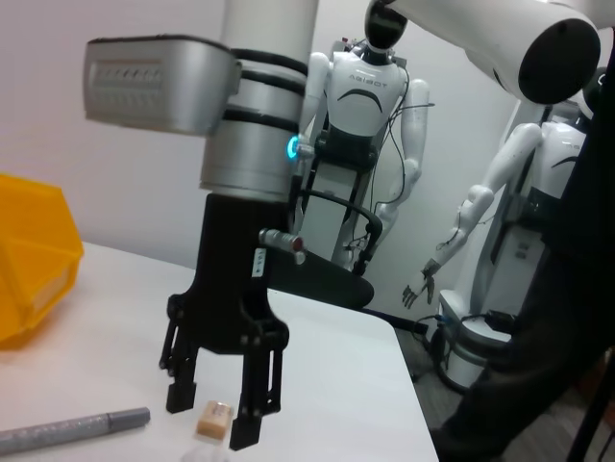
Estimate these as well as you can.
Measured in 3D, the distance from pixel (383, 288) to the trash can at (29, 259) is 2.51 meters.
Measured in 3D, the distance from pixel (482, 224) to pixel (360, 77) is 0.97 meters.
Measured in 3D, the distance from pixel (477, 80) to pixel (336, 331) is 2.25 meters.
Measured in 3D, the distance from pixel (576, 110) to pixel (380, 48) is 0.89 meters.
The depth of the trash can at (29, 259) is 0.58 meters.
